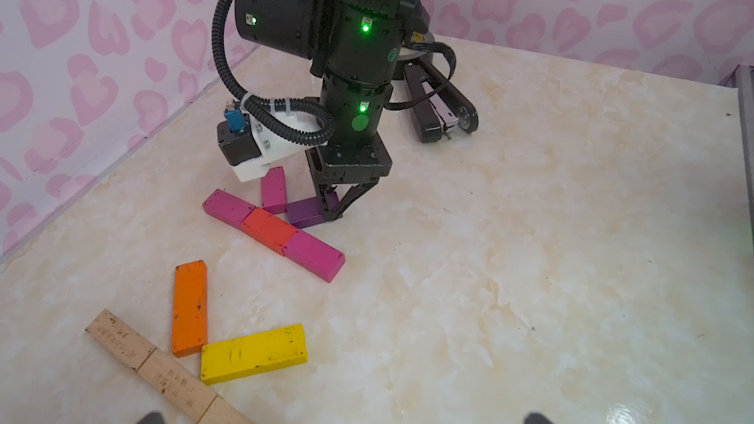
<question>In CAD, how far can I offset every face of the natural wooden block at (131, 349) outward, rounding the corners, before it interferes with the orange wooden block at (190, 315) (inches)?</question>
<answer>0.7 inches</answer>
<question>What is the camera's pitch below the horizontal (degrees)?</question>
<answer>50°</answer>
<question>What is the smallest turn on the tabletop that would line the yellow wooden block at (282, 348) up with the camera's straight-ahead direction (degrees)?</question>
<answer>78°</answer>
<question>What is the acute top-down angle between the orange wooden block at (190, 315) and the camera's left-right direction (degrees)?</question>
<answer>74°</answer>
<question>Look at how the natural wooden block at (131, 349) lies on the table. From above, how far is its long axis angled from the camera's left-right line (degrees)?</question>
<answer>28°</answer>
